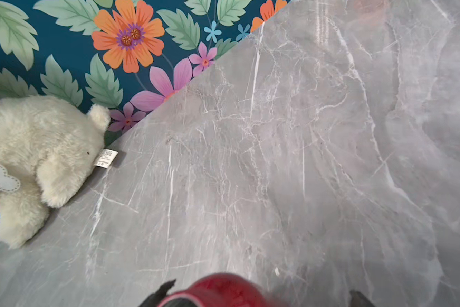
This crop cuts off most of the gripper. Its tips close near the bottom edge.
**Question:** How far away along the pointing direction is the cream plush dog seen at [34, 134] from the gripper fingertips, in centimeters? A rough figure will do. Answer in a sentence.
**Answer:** The gripper's remaining advance to be level with the cream plush dog seen at [34, 134] is 19 cm.

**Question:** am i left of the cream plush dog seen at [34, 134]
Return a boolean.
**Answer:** False

